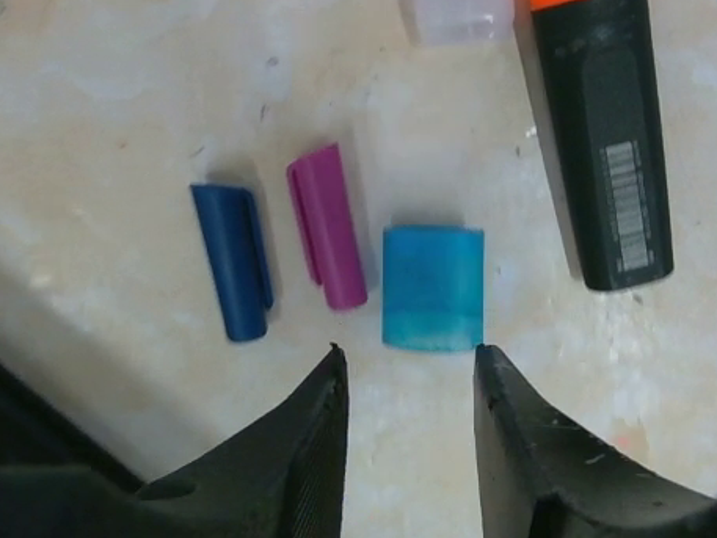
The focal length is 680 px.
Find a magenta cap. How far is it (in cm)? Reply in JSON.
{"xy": [325, 225], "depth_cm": 16.9}
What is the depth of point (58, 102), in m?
0.167
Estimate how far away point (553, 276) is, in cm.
18.7
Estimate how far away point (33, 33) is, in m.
0.162
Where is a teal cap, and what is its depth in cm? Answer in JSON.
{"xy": [432, 286], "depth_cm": 17.2}
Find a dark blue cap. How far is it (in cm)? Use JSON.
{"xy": [232, 261], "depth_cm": 16.9}
